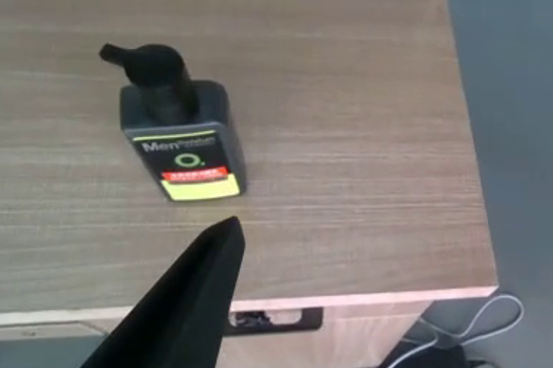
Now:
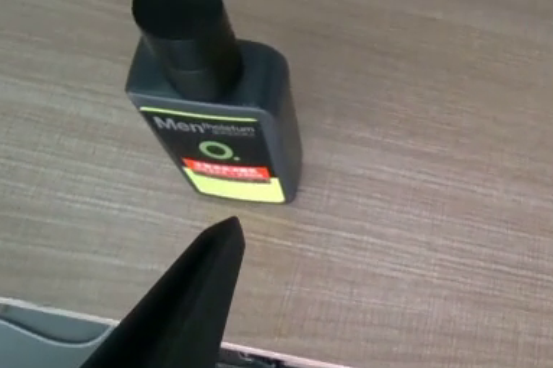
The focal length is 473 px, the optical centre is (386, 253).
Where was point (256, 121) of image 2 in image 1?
[215, 132]
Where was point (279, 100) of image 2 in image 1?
[226, 115]
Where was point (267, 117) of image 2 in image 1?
[222, 127]
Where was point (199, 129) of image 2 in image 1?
[175, 146]
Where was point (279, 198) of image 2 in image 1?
[235, 191]
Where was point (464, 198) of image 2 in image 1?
[369, 163]
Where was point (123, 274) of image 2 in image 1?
[130, 273]
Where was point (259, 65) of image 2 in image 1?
[208, 94]
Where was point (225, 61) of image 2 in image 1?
[188, 95]
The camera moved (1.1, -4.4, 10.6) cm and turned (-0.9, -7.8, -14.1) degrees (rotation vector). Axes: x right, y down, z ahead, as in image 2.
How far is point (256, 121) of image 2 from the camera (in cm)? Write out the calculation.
In image 1: (215, 132)
Lens distortion: small
With the camera's turn undone = (215, 132) rotated by (0.9, 7.8, 14.1) degrees = (318, 99)
Disparity in x = 318 - 256 = 62 px
Pixels from centre = 318 - 386 = -68 px
Depth = (focal length · move right - pixels from centre · move ahead) / disparity = (473 · 1.1 - (-68) · 10.6) / 62 = (520.3 - (-720.8)) / 62 = 1241.1 / 62 = 20.0 cm
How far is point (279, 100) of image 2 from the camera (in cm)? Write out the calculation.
In image 1: (226, 115)
Lens distortion: small
With the camera's turn undone = (226, 115) rotated by (0.9, 7.8, 14.1) degrees = (332, 85)
Disparity in x = 332 - 279 = 53 px
Pixels from centre = 332 - 386 = -54 px
Depth = (focal length · move right - pixels from centre · move ahead) / disparity = (473 · 1.1 - (-54) · 10.6) / 53 = (520.3 - (-572.4)) / 53 = 1092.7 / 53 = 20.6 cm
